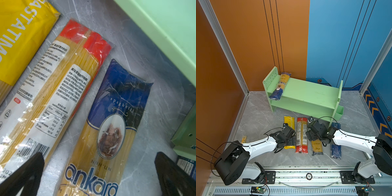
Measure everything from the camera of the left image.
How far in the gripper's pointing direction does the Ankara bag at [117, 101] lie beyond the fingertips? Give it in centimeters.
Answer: About 7.7 centimeters along the axis.
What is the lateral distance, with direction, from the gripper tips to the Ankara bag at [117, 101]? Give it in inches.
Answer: Roughly 1.0 inches right for the Ankara bag at [117, 101].
